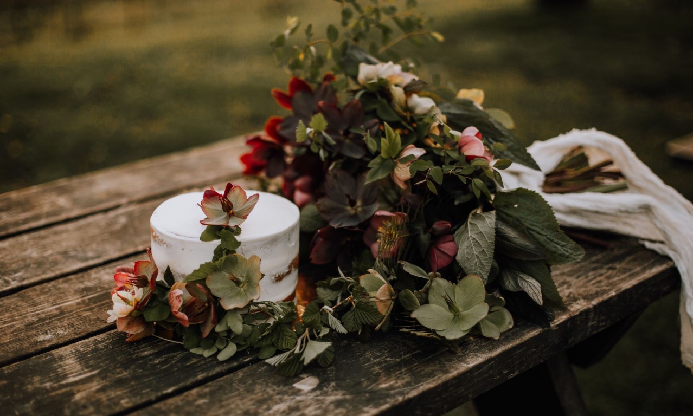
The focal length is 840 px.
1. How far from the camera would you say the pink blossom flower located at [226, 206] is, in cm? Leave out the unit.
82.2
2. What depth does the camera see the small green leaflet located at [536, 224] at, in cm? Leave out the unit.
89.6
3. The large green leaf located at [487, 130] or the white wedding cake, farther from camera?
large green leaf
